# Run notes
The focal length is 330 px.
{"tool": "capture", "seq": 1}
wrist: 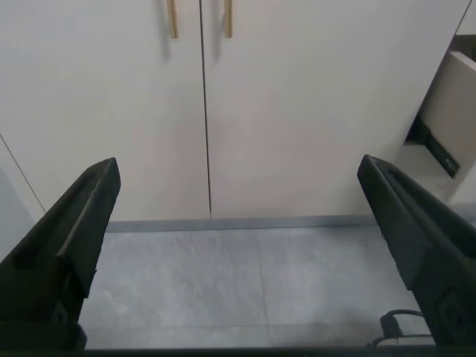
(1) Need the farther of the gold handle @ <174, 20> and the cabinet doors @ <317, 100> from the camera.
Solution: The cabinet doors.
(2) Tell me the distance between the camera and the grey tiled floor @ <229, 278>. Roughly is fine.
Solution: About 84 cm.
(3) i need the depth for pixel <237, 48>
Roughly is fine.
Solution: About 54 cm.
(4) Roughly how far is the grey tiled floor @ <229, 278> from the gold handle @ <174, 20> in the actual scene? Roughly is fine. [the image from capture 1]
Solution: About 63 cm.
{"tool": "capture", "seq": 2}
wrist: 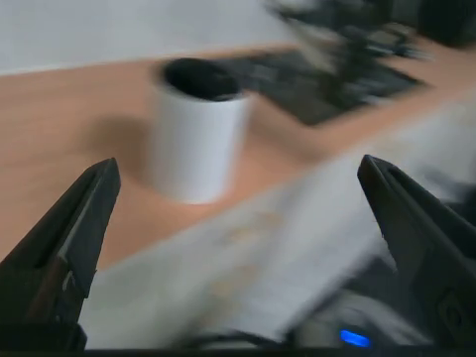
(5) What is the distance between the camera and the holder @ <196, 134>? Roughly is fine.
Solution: About 47 cm.
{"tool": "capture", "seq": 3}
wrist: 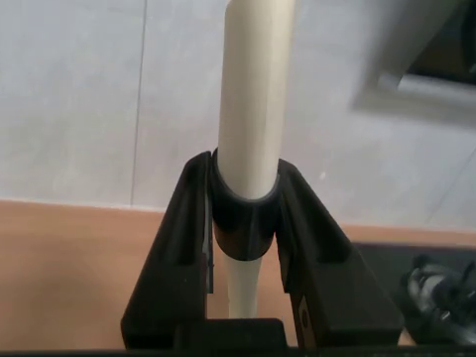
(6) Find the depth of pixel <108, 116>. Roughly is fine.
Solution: About 61 cm.
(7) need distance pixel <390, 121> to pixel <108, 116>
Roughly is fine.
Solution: About 54 cm.
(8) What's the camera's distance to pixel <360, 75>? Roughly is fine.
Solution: About 58 cm.
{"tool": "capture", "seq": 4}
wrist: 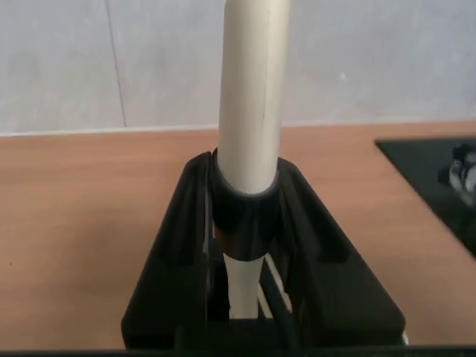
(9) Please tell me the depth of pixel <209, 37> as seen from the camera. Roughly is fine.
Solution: About 58 cm.
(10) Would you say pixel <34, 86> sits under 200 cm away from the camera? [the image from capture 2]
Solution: Yes.
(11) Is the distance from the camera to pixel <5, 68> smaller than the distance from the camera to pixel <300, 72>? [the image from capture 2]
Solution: Yes.
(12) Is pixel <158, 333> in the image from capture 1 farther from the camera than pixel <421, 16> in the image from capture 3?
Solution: Yes.
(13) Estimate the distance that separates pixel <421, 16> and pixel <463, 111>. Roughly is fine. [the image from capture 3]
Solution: About 22 cm.
